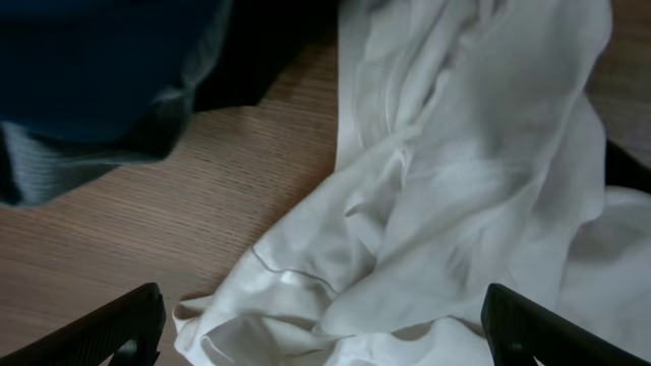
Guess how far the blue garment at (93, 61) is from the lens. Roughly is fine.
72 mm.
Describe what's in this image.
A crumpled white or light grey cloth and a dark blue one lie on a brown wooden surface, with black gripper fingers showing at the bottom corners.
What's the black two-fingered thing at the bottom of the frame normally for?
It's a gripper, used for grasping and picking up objects.
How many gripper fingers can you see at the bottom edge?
There are two, one on the left and one on the right.
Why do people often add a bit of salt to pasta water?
It seasons the pasta while it cooks.
